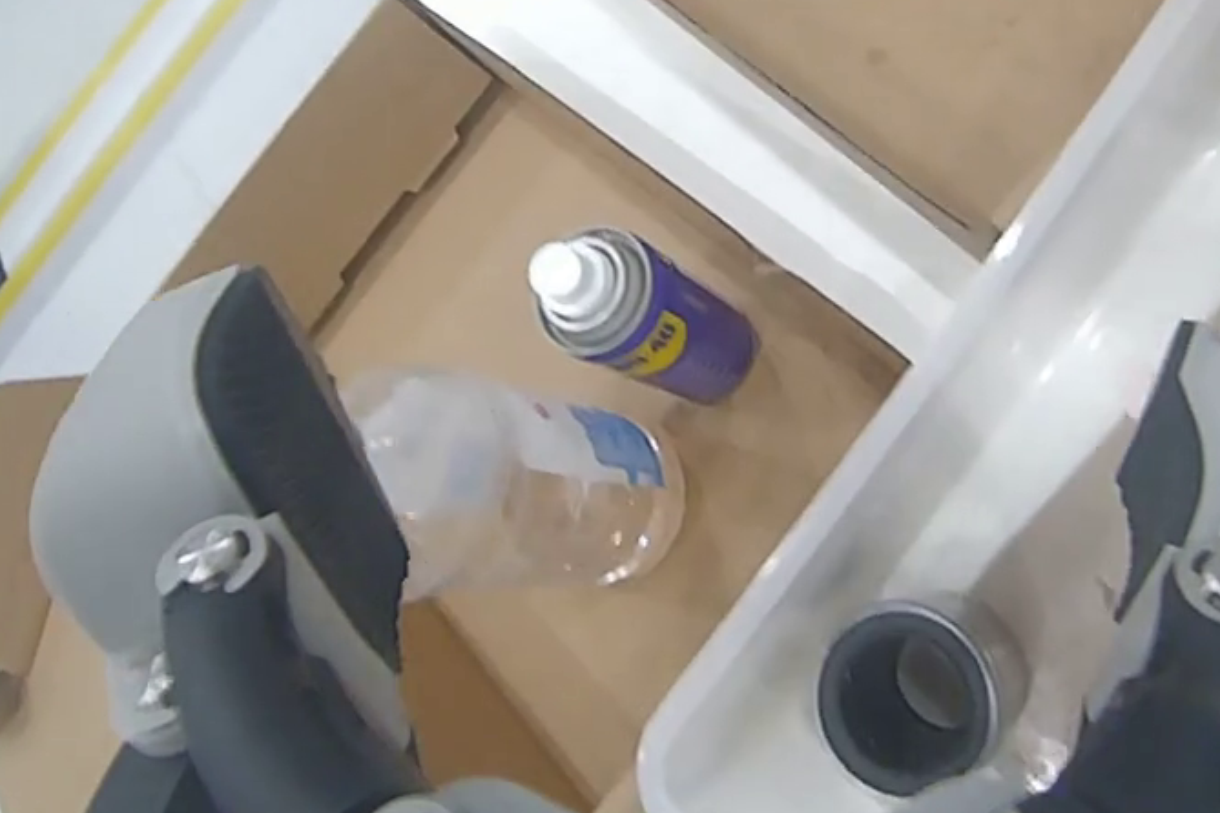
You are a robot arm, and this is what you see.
the blue spray can near (644, 321) - width - 4.1cm
straight-line distance the blue spray can near (644, 321) to the black cylindrical bushing near (916, 695) - 15.0cm
